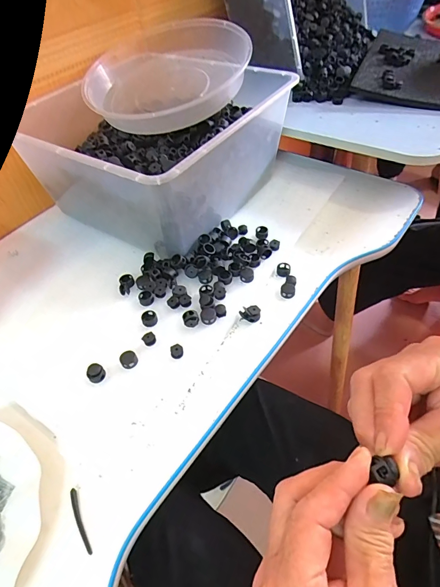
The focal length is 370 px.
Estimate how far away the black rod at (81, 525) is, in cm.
29.4
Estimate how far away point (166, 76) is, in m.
0.491
